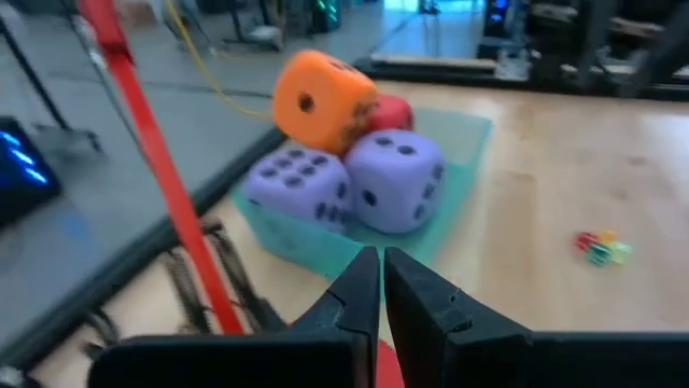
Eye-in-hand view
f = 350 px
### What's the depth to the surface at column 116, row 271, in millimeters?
I'd estimate 318 millimeters.

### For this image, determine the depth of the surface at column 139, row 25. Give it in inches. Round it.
Roughly 217 inches from the viewpoint.

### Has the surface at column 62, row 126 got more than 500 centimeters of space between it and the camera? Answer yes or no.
No

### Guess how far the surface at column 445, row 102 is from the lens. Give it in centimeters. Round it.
The surface at column 445, row 102 sits about 61 centimeters away.

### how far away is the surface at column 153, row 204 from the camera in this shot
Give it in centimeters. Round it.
Roughly 193 centimeters from the viewpoint.

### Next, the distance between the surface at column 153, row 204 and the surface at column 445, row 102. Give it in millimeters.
Roughly 1827 millimeters in a straight line.

